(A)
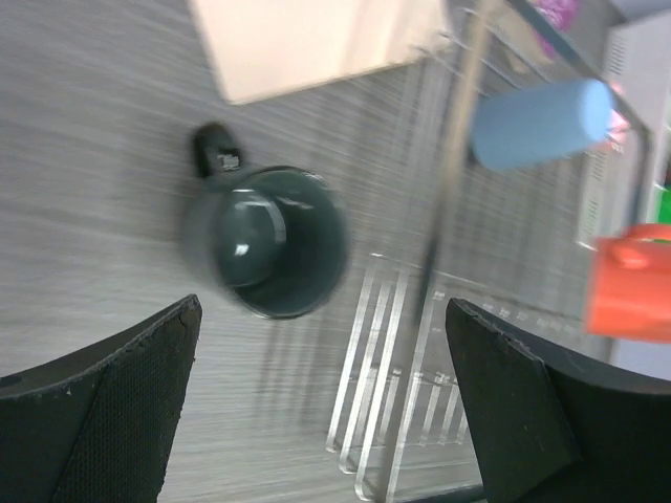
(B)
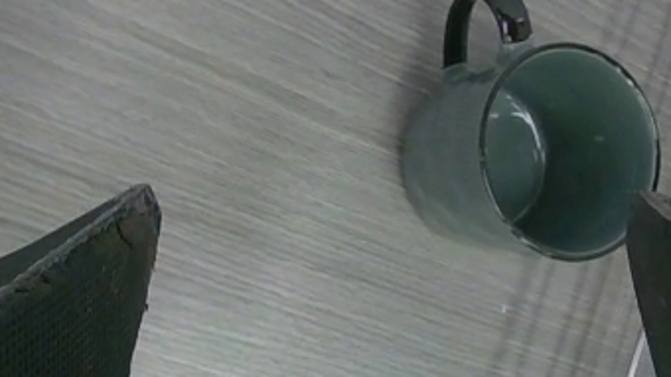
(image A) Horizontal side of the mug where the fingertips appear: left
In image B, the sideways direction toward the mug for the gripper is right.
